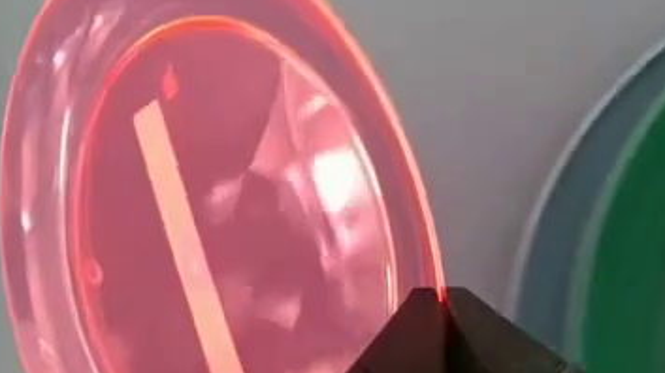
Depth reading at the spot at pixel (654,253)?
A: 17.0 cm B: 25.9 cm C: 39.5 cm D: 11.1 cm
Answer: A
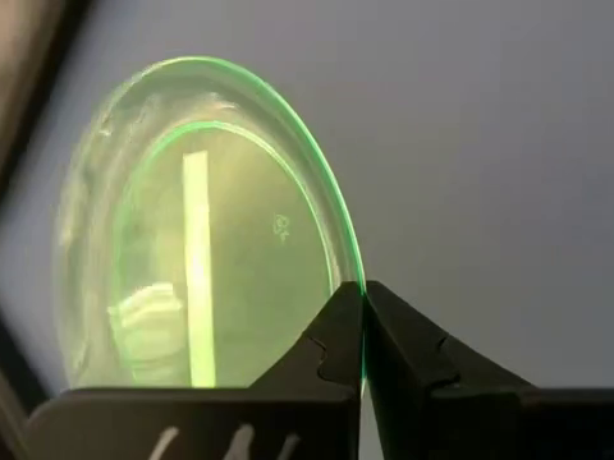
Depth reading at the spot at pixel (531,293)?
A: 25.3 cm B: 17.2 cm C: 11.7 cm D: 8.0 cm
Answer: C
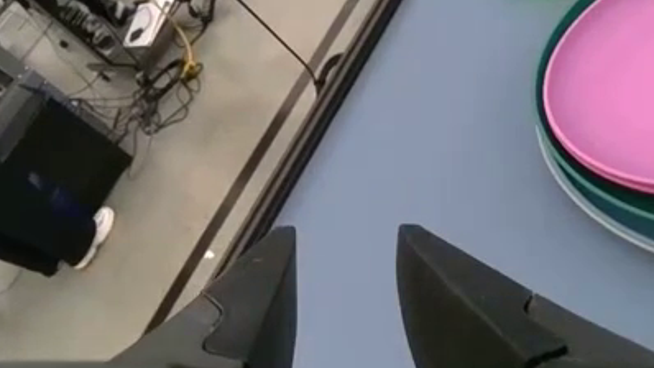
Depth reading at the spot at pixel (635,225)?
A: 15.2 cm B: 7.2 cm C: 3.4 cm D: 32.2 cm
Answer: D
